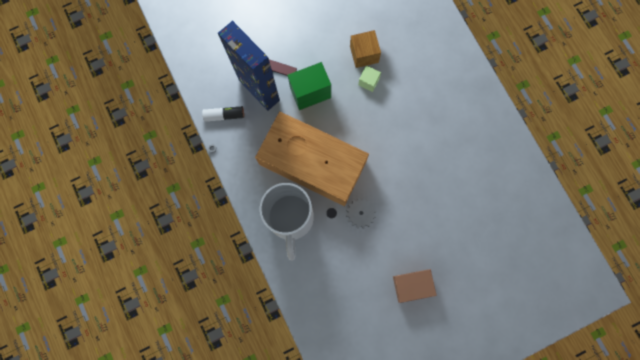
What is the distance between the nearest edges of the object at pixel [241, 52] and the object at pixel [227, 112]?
About 3 cm.
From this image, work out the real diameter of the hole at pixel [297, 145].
About 3 cm.
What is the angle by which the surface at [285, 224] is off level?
About 0°.
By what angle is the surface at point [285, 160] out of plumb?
About 90°.
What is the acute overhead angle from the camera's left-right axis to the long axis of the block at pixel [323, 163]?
About 26°.
